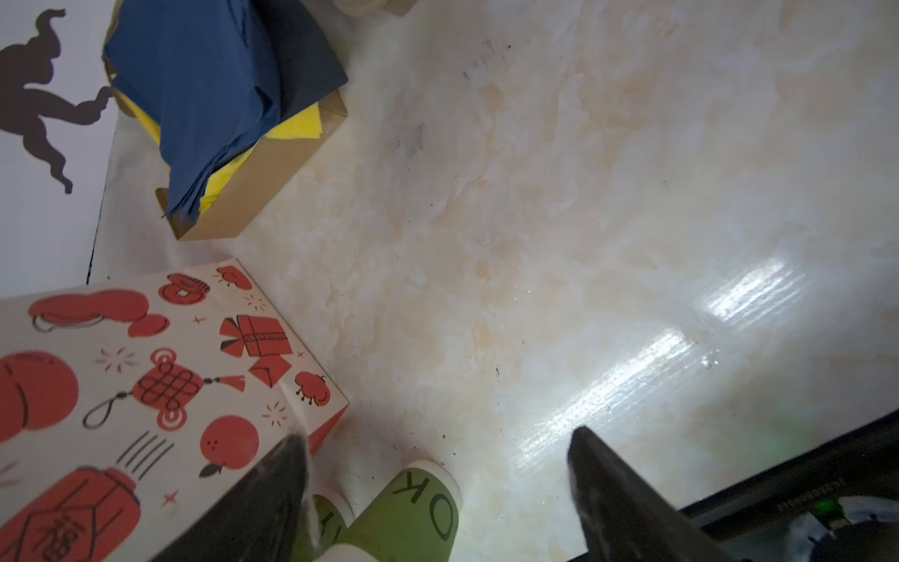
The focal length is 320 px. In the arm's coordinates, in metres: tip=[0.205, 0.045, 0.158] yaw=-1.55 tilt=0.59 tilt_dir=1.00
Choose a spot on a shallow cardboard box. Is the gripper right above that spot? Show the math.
Shallow cardboard box: pixel (276, 160)
Spot straight below the gripper: (536, 312)
Offset right in the picture ≈ -0.216 m
Offset up in the picture ≈ 0.108 m
Picture right, in the arm's axes = (cos(yaw), sin(yaw)) = (cos(-1.55), sin(-1.55)) = (0.021, -1.000)
Picture up, in the arm's axes = (-sin(yaw), cos(yaw)) = (1.000, 0.021)
Move = offset right × picture right + offset up × picture up = -0.216 × (0.021, -1.000) + 0.108 × (1.000, 0.021) = (0.103, 0.218) m
Target = tip + move = (0.205, 0.045) + (0.103, 0.218) = (0.308, 0.263) m
Length of the move = √(0.103² + 0.218²) = 0.241 m
Lined up (within 0.02 m)? 0.241 ≥ 0.02, so no
